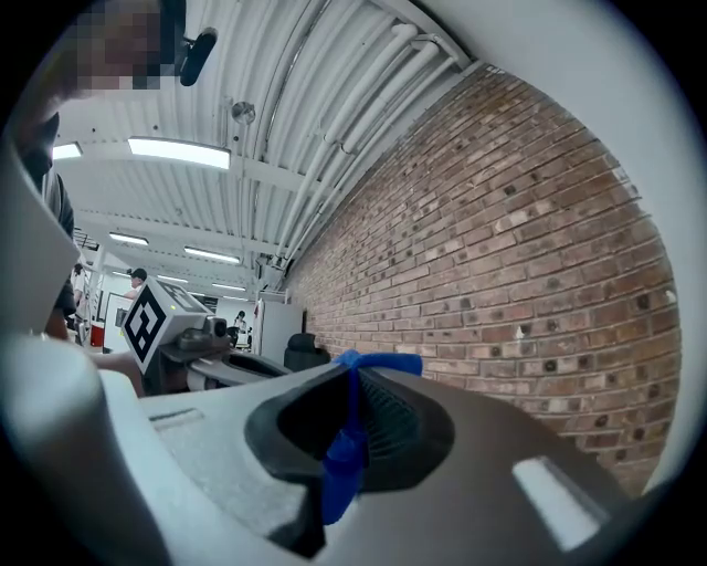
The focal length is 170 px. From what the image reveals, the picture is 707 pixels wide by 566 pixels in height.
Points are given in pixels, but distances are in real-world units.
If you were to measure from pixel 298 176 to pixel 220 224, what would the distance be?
2048mm

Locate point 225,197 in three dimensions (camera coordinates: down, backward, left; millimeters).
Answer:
(-1277, -1964, 1927)

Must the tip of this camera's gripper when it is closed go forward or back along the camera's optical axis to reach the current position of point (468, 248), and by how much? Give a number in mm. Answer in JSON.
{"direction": "forward", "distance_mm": 456}

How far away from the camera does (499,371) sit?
1.295 ft

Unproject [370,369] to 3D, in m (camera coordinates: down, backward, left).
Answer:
(0.056, -0.100, -0.010)

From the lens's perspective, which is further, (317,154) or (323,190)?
(323,190)

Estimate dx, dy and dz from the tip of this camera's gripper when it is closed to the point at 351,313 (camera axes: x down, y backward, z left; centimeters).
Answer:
(17.6, -111.5, 1.5)

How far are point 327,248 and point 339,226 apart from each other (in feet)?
1.051

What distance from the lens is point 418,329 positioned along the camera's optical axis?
2.334 ft

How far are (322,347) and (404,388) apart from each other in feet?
5.497

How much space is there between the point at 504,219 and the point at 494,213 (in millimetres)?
46

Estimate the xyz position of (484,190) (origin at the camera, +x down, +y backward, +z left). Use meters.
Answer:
(-0.363, -0.510, -0.512)

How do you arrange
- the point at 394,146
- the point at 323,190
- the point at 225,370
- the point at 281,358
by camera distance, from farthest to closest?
the point at 281,358
the point at 323,190
the point at 394,146
the point at 225,370

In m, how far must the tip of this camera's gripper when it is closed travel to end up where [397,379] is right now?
0.038

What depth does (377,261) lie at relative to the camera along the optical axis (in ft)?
3.444

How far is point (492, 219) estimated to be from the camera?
19.14 inches

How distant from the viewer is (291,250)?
2.798m

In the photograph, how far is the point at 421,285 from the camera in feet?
2.420

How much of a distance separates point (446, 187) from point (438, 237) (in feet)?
0.830

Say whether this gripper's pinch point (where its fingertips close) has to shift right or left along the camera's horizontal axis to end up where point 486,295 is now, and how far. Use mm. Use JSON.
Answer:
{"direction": "right", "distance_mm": 460}

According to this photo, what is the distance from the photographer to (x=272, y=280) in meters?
3.870

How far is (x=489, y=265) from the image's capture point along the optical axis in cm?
48.6

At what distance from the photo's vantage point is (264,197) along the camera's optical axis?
6.938ft

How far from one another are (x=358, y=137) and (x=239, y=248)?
3148 millimetres

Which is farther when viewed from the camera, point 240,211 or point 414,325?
point 240,211

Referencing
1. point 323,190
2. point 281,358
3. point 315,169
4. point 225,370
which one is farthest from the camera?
point 281,358

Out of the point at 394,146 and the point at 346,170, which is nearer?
the point at 394,146
